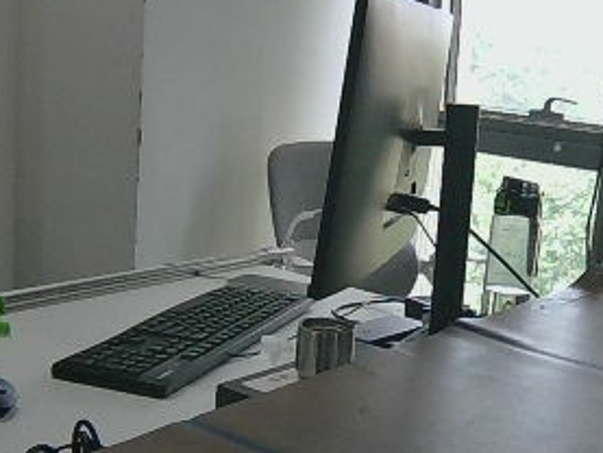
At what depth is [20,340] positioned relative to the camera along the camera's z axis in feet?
4.16

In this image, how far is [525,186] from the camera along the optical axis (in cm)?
136.9

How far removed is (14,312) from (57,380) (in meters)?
0.28

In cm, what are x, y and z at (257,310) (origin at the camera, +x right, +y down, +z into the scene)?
(-5.9, 11.6, 140.9)

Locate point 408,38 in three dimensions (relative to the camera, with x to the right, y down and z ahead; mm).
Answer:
(120, -211, 1144)

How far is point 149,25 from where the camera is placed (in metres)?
2.35

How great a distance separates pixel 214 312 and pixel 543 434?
2.184ft

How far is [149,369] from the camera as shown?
1134 millimetres

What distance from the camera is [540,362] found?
3.263ft

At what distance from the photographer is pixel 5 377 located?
3.720 feet

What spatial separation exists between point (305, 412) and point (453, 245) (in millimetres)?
456

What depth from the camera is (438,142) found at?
49.51 inches

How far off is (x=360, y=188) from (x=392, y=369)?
0.21 meters

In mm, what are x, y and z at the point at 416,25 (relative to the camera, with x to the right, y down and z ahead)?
(134, -233, 1182)

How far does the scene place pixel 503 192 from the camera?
137.7cm

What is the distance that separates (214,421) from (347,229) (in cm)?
32.9

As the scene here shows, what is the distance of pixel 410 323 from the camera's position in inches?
54.67

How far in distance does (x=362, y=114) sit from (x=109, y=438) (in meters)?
0.40
